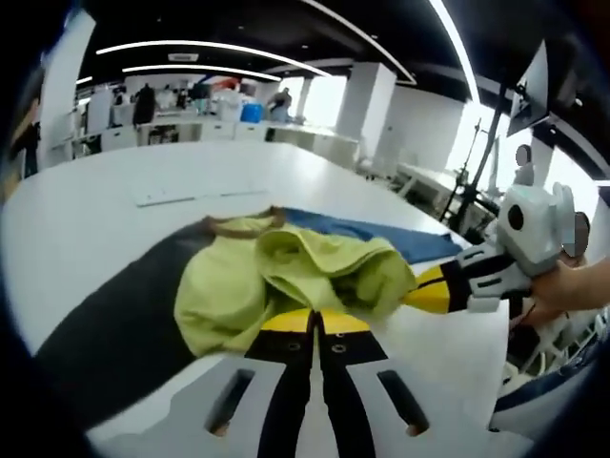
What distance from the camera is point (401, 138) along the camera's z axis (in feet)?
12.931

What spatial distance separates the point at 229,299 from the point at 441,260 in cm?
39.7

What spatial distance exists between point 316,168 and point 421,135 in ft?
13.491

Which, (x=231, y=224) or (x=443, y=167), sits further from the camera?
(x=443, y=167)

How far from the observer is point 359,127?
141.53 inches

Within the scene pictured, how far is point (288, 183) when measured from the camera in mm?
509

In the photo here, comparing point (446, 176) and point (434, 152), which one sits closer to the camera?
point (446, 176)

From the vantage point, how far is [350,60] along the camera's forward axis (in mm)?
3359

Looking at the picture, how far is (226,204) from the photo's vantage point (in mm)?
350

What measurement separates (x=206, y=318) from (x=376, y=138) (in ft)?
14.649

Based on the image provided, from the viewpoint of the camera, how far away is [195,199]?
33.8 centimetres

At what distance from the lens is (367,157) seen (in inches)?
152.83

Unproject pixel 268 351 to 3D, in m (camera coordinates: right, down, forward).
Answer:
(-0.019, 0.051, 0.070)

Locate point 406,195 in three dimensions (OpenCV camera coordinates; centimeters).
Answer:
(104.2, -34.5, 208.7)

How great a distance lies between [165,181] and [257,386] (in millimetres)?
483

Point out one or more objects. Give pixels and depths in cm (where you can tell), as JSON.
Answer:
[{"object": "template", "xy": [114, 333]}, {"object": "tripod stand", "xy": [477, 177], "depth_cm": 62.3}, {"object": "pale strip", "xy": [167, 198], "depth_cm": 31.2}, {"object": "yellow-green garment", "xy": [276, 277], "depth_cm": 18.4}, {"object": "big white table", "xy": [86, 229]}]

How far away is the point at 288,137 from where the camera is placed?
265.7cm

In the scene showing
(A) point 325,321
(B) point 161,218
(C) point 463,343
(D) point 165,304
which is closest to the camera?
(A) point 325,321
